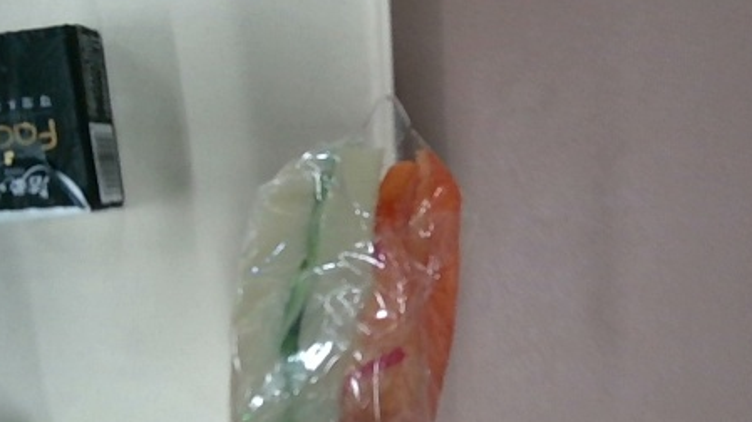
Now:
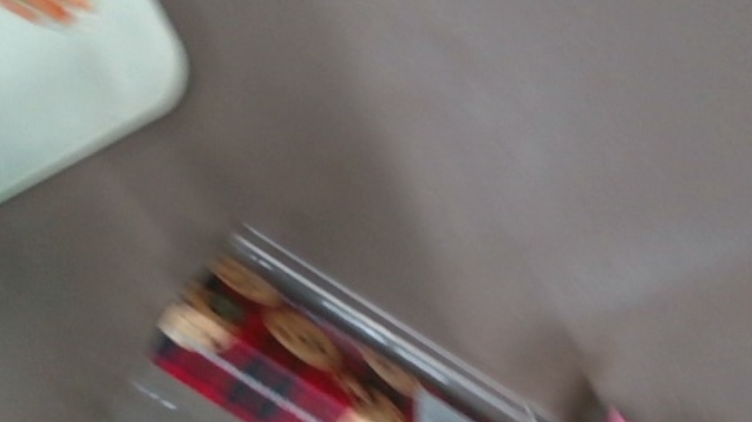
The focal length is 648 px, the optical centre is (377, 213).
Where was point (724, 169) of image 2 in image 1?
out of view
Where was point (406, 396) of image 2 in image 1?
out of view
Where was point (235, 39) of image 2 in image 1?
out of view
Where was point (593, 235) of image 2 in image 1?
out of view
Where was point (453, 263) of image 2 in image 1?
out of view
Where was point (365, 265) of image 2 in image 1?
out of view
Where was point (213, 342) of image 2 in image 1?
out of view
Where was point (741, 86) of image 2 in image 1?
out of view
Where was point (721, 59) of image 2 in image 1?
out of view
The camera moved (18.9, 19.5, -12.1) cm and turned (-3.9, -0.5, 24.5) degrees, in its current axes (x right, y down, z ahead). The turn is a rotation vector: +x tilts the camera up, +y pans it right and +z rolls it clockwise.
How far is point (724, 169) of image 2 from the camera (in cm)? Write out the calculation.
Same point in image 1: out of view, so can't triangulate
Depth ~ 42.0 cm
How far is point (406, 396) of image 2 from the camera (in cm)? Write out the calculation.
Same point in image 1: out of view, so can't triangulate
Depth ~ 38.4 cm
